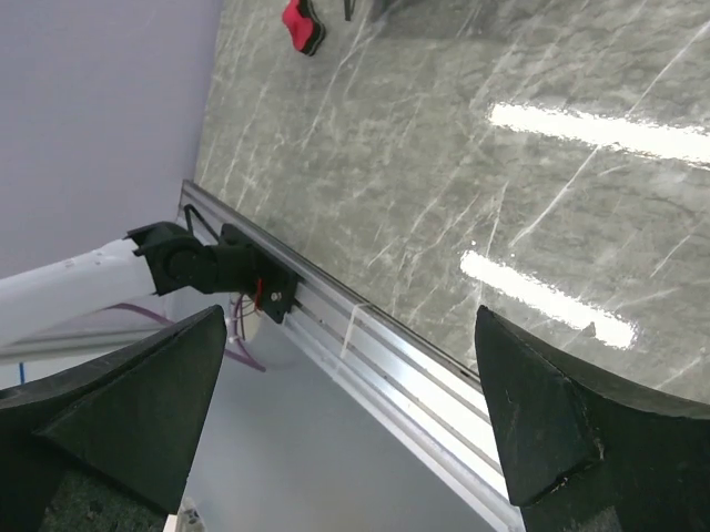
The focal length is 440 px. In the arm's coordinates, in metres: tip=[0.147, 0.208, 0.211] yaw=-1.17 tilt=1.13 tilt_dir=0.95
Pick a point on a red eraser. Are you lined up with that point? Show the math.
Red eraser: at (306, 30)
Spot straight below the gripper: (591, 293)
Offset right in the picture ≈ -0.286 m
Offset up in the picture ≈ 0.281 m
Picture right, in the arm's axes = (cos(yaw), sin(yaw)) = (cos(-1.17), sin(-1.17)) = (0.390, -0.921)
Picture up, in the arm's axes = (-sin(yaw), cos(yaw)) = (0.921, 0.390)
Move = offset right * picture right + offset up * picture up = -0.286 * (0.390, -0.921) + 0.281 * (0.921, 0.390) = (0.147, 0.373) m
Goal = tip + move = (0.147, 0.208) + (0.147, 0.373) = (0.294, 0.581) m
Length of the move = sqrt(0.147^2 + 0.373^2) = 0.401 m
Lined up (within 0.02 m)? 0.401 >= 0.02, so no
